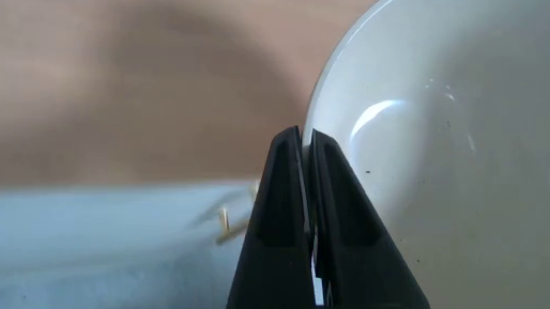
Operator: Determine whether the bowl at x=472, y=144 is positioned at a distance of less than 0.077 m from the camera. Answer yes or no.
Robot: no
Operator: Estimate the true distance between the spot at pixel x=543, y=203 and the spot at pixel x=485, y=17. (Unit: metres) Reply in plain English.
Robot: Somewhere around 0.090 m.
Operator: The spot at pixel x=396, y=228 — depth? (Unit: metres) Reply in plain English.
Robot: 0.174 m from the camera.
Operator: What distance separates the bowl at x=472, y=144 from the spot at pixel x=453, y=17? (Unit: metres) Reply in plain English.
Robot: Around 0.067 m.
